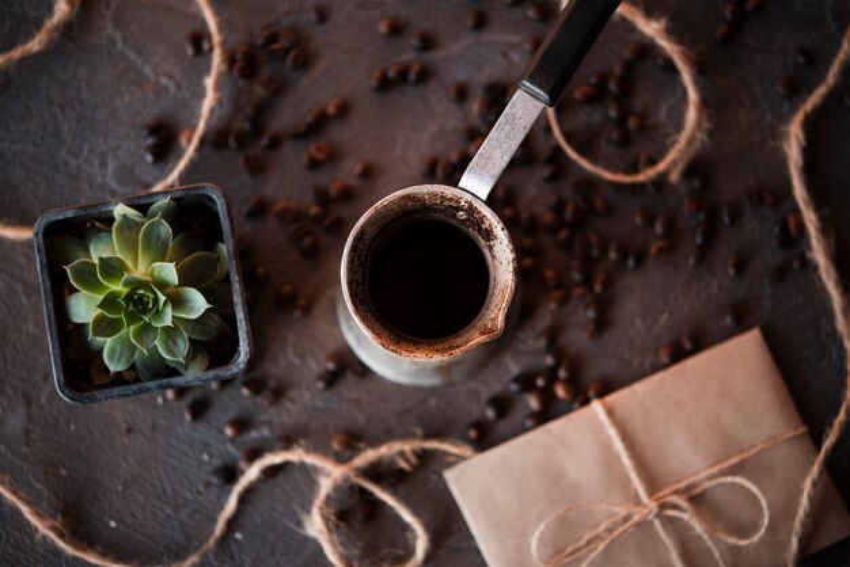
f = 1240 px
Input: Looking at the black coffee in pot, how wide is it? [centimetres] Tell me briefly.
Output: roughly 4.8 centimeters
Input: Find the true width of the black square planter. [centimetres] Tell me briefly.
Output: Probably around 8.3 centimeters.
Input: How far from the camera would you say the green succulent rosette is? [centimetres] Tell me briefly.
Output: The depth is 46.2 centimeters.
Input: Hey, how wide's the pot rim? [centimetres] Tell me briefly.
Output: It's about 6.6 centimeters across.
